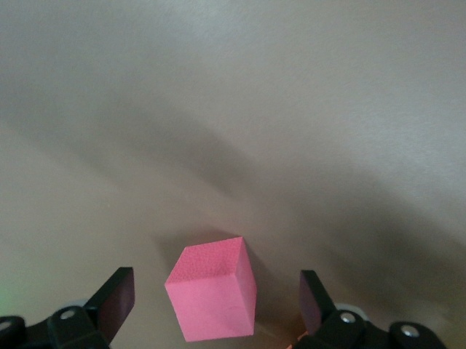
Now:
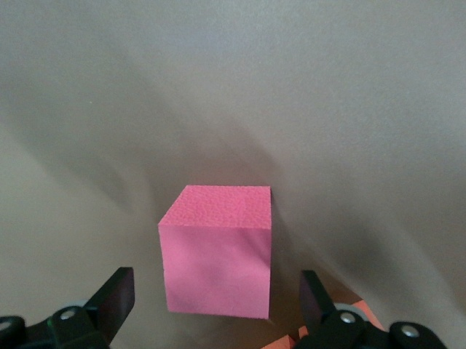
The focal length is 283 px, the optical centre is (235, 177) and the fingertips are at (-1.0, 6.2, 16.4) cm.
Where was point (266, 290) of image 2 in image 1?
[245, 316]
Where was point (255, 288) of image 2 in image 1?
[237, 316]
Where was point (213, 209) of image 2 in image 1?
[200, 265]
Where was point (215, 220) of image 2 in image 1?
[200, 274]
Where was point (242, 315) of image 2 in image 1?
[235, 335]
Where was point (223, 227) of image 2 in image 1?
[205, 278]
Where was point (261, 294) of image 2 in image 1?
[242, 319]
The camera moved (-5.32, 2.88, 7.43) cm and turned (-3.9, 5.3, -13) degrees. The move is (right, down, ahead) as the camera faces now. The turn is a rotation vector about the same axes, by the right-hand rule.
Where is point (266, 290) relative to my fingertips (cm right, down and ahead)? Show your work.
Match in image 1: (245, 316)
Lens distortion: small
Without the rotation = (245, 316) rotated by (3.9, -5.3, 13) degrees = (190, 290)
Shift in x = 190 - 266 = -76 px
Pixels from centre = 190 - 235 = -45 px
Depth = (focal length × move right - pixels from centre × move ahead) / shift = (283 × (-5.32) - (-45) × 7.43) / (-76) = (-1505.56 - (-334.35)) / (-76) = -1171.21 / (-76) = 15.4 cm
Right of the camera = (x - centre x) × depth / focal length = (266 - 235) × 15.4 / 283 = 1.7 cm
Down from the camera = (y - centre y) × depth / focal length = (290 - 177) × 15.4 / 283 = 6.1 cm
Offset = (right, down, depth) - fingertips = (1.7, 6.1, 15.4) - (-1.0, 6.2, 16.4) = (2.7, -0.1, -1.0) cm
Between the fingers? maybe
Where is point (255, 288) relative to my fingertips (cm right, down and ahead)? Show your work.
Match in image 1: (237, 316)
Lens distortion: small
Without the rotation = (237, 316) rotated by (3.9, -5.3, 13) degrees = (183, 288)
Shift in x = 183 - 255 = -72 px
Pixels from centre = 183 - 235 = -52 px
Depth = (focal length × move right - pixels from centre × move ahead) / shift = (283 × (-5.32) - (-52) × 7.43) / (-72) = (-1505.56 - (-386.36)) / (-72) = -1119.2 / (-72) = 15.5 cm
Right of the camera = (x - centre x) × depth / focal length = (255 - 235) × 15.5 / 283 = 1.1 cm
Down from the camera = (y - centre y) × depth / focal length = (288 - 177) × 15.5 / 283 = 6.1 cm
Offset = (right, down, depth) - fingertips = (1.1, 6.1, 15.5) - (-1.0, 6.2, 16.4) = (2.1, -0.1, -0.9) cm
Between the fingers? maybe
